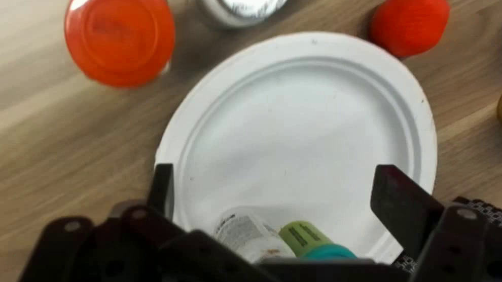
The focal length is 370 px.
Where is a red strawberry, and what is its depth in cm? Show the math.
Pixel: (411, 16)
Opposite edges: (379, 6), (441, 37)
Span in pixels = sqrt((441 - 379)**2 + (37 - 6)**2) = 69 px
Real span ~ 4.4 cm
Depth = focal length * real span / span in pixels = 370 * 4.4 / 69 = 23.6 cm
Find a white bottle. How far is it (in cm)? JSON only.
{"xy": [244, 233], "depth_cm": 25.5}
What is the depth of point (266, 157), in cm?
28.5
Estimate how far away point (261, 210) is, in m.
0.294
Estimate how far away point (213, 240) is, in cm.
9.6
